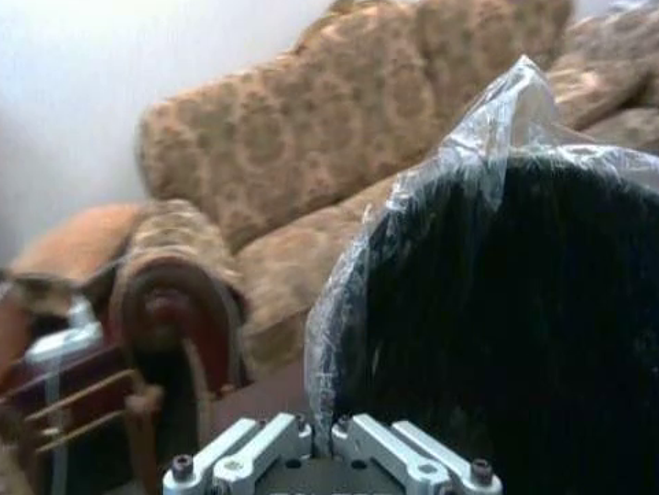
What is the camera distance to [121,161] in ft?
6.49

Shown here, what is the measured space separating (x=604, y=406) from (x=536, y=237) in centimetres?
8.7

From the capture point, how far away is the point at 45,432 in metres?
1.26

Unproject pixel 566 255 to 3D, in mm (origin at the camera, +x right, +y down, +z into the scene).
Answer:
(131, 4, 257)

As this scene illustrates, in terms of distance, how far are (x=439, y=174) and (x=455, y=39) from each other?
1958mm

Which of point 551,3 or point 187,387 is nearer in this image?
point 187,387

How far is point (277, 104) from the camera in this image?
1862 millimetres

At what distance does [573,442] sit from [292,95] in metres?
1.73

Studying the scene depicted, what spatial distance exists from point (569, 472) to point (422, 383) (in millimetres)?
103

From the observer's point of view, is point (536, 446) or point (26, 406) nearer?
point (536, 446)

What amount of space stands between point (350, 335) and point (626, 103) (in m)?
1.90

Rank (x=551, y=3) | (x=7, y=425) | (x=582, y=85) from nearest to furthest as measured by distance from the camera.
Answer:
(x=7, y=425)
(x=582, y=85)
(x=551, y=3)

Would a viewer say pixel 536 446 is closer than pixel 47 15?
Yes

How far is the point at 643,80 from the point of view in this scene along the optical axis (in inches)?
67.59

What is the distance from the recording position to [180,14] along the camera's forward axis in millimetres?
1954

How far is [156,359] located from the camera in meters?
1.32

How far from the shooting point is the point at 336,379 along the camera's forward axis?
8.05 inches

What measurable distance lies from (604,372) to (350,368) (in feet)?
0.51

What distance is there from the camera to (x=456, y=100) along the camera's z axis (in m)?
2.03

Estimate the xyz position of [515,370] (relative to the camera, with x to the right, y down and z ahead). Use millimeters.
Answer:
(114, 57, 281)

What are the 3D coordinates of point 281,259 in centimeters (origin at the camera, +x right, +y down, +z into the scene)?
(-17.5, 3.3, 157.1)

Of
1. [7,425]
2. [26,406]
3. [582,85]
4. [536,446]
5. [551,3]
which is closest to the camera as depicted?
[536,446]

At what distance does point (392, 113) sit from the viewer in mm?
1977
